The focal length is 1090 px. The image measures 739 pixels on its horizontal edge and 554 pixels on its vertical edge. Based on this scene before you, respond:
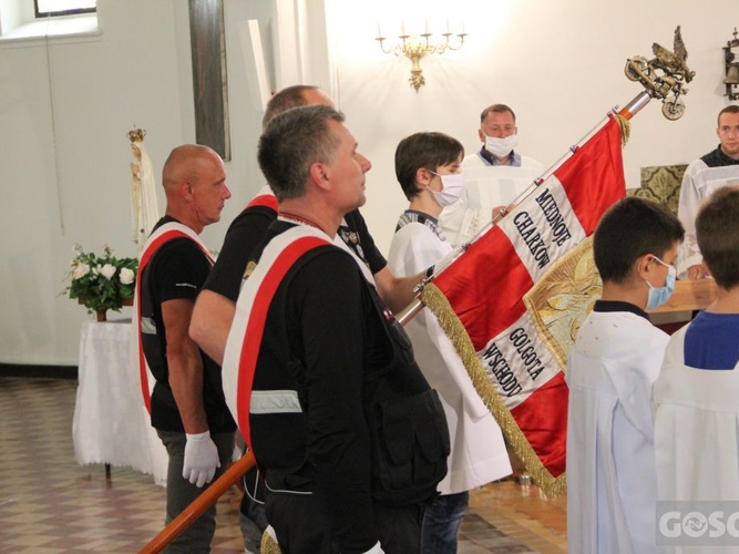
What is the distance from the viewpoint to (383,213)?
10.2 meters

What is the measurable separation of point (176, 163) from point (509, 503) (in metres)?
2.92

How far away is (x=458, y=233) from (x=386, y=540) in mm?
6188

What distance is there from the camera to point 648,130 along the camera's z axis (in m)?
9.72

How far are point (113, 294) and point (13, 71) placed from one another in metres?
5.54

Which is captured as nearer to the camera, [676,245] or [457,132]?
[676,245]

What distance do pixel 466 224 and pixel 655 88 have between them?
16.4 feet

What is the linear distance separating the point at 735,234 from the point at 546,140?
25.2 ft

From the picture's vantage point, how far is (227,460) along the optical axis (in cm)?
383

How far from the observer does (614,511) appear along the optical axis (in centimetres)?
285

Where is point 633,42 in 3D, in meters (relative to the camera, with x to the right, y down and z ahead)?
(2.36, -2.10, 9.72)

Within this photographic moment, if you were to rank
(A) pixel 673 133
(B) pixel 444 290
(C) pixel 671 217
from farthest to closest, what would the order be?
(A) pixel 673 133 → (B) pixel 444 290 → (C) pixel 671 217

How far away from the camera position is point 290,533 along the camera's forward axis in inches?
92.8

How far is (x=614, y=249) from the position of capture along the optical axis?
9.38 feet

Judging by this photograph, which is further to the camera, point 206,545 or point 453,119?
point 453,119

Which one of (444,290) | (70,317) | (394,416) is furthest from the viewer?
(70,317)

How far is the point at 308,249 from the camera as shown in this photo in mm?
2264

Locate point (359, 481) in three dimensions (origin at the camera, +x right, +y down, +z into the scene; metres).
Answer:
(-0.02, 0.41, 2.18)

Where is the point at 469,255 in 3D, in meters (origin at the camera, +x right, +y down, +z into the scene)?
(0.33, -0.07, 3.56)

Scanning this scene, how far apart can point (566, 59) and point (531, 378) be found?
6.76 meters

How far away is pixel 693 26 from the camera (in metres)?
9.63

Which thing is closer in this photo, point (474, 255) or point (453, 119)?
point (474, 255)

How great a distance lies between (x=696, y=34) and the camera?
962cm
